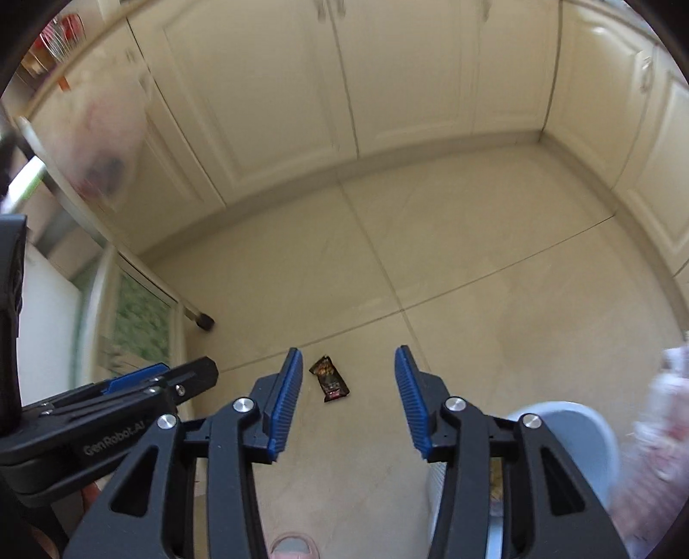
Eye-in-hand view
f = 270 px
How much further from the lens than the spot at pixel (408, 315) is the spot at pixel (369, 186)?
Around 213 mm.

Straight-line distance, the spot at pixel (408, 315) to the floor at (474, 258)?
Around 224 mm.

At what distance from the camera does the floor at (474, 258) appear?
Around 591 mm.

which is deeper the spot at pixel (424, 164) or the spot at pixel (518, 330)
The spot at pixel (424, 164).

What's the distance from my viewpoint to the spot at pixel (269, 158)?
Around 645 mm.

